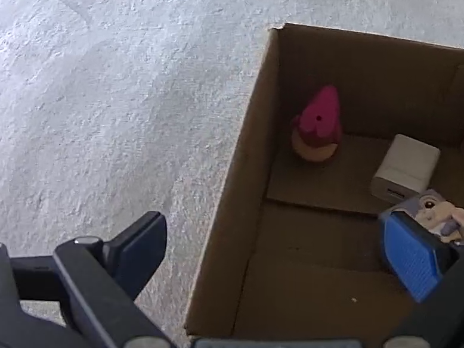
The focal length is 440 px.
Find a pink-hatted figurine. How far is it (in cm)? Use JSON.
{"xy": [314, 138], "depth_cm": 26.9}
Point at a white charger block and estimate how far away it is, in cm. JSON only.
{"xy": [404, 173], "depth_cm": 27.9}
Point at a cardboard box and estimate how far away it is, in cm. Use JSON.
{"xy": [291, 265], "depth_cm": 26.2}
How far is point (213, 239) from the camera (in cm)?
18.3
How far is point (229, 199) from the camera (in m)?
0.204
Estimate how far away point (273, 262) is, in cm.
26.4
